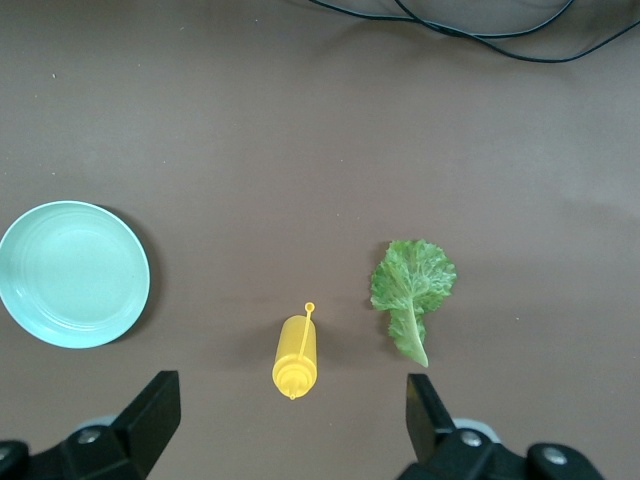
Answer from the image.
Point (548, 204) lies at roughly 0.543 meters from the camera.
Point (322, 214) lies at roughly 0.534 meters from the camera.
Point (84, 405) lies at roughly 0.555 meters from the camera.
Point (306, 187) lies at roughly 0.528 meters from the camera.
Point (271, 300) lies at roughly 0.546 meters from the camera.
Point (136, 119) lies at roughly 0.510 meters from the camera.
